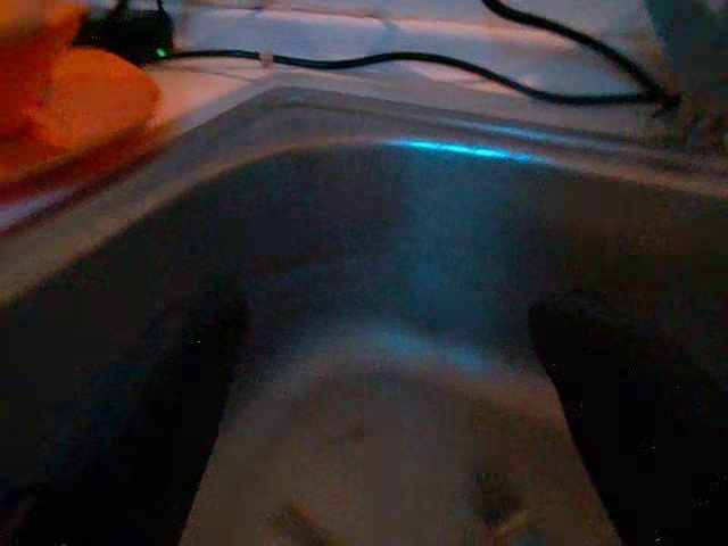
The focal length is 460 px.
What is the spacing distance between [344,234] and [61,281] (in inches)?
6.41

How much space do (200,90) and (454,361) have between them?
27.5cm

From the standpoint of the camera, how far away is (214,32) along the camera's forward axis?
0.39 m

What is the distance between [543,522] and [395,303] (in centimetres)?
16.4

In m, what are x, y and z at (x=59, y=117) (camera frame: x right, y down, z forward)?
(-0.180, -0.088, 0.266)

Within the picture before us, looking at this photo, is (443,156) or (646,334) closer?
(646,334)

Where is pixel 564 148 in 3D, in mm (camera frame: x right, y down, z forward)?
(114, -67, 255)

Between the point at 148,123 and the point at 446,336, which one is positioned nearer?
the point at 148,123

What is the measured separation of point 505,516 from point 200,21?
44.7cm

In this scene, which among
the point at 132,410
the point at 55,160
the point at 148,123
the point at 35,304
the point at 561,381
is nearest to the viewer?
the point at 132,410

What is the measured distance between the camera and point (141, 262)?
8.37 inches

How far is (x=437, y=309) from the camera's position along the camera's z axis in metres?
0.33

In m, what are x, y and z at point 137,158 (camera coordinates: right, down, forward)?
(-0.121, -0.058, 0.241)

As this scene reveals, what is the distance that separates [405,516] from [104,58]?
35.7 cm

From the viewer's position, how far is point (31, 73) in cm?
22.6

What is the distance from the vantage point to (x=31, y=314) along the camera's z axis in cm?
17.3

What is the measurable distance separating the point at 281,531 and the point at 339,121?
254mm

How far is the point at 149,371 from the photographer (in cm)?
6.7

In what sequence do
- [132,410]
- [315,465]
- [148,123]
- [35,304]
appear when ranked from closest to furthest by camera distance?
1. [132,410]
2. [35,304]
3. [148,123]
4. [315,465]

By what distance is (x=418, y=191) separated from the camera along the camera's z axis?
0.928ft

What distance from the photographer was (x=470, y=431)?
311 millimetres

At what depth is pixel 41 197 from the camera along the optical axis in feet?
0.71
